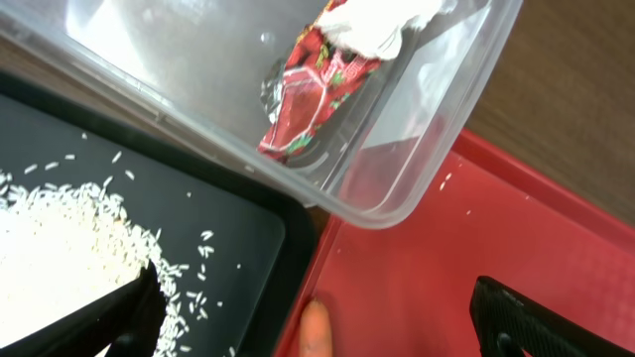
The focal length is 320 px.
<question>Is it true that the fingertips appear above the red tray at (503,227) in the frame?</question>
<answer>No</answer>
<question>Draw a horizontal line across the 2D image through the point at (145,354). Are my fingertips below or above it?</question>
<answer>Above</answer>
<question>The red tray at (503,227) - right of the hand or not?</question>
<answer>Yes</answer>
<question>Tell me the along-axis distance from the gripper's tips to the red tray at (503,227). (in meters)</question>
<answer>0.146</answer>
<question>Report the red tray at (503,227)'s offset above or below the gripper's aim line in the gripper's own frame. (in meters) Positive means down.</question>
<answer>0.077</answer>
